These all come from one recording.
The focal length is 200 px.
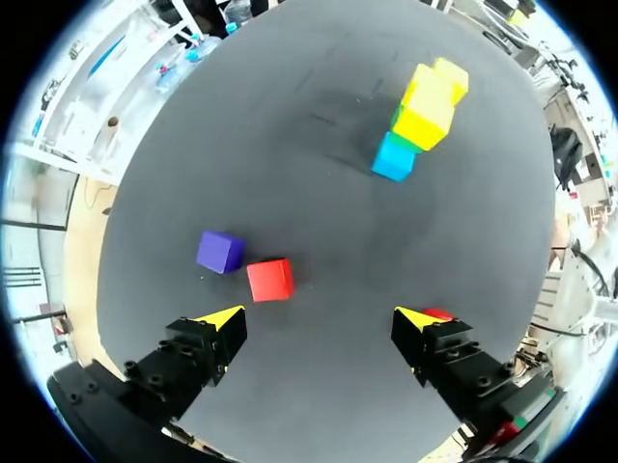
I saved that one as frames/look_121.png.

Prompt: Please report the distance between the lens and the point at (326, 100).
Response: 0.191 meters

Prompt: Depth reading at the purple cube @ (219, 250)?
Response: 0.155 meters

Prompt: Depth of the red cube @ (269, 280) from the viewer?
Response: 0.153 meters

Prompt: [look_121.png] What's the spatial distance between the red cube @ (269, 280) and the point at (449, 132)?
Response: 0.254 meters

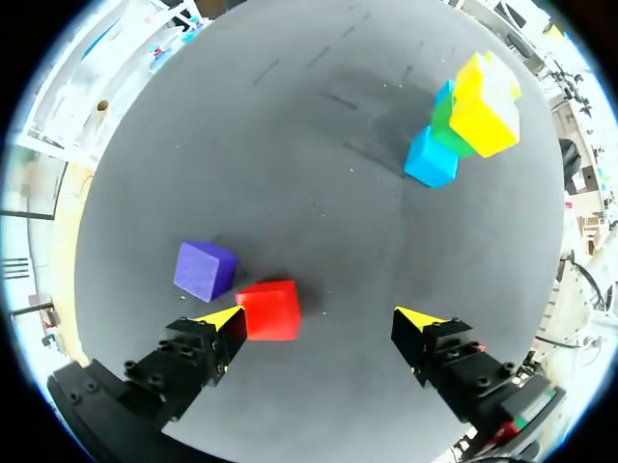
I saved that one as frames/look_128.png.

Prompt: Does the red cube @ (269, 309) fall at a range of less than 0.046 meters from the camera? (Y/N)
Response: N

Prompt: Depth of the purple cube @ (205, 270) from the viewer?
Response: 0.108 meters

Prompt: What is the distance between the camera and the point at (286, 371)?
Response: 0.137 meters

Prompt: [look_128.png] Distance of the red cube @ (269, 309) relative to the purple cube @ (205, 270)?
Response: 0.045 meters

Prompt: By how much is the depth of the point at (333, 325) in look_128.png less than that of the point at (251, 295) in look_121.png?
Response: 0.043 meters

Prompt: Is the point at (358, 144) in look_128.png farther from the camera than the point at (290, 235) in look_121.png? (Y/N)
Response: N

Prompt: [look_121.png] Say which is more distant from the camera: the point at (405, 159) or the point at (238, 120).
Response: the point at (238, 120)

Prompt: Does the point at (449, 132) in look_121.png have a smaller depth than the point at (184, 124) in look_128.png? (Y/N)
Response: N

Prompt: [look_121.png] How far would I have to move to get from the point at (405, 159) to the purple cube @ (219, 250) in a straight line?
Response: 0.174 meters

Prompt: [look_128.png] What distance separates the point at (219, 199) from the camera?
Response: 0.138 meters

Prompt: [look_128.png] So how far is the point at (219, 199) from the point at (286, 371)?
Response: 0.146 meters

